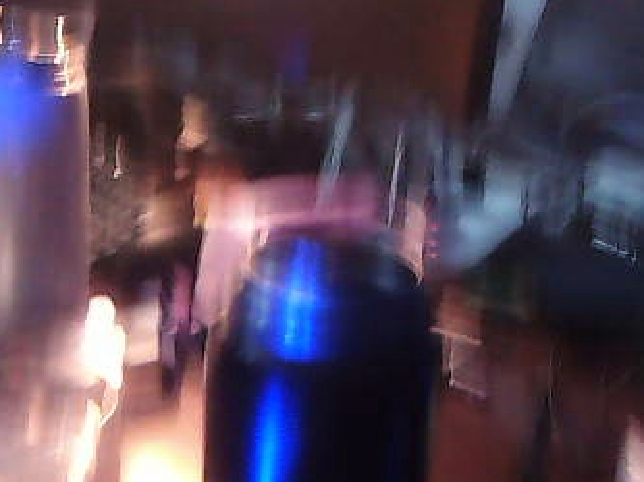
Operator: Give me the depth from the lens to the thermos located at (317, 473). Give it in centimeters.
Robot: The thermos located at (317, 473) sits about 21.0 cm away.
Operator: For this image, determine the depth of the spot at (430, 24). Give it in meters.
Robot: Depth: 0.710 m.
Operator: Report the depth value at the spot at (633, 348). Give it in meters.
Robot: Approximately 0.604 m.
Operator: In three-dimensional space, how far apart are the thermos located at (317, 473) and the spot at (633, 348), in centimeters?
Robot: Just about 44.8 cm.
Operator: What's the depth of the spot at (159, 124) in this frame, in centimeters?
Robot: I'd estimate 90.8 cm.
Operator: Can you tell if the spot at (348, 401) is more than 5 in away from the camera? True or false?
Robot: true
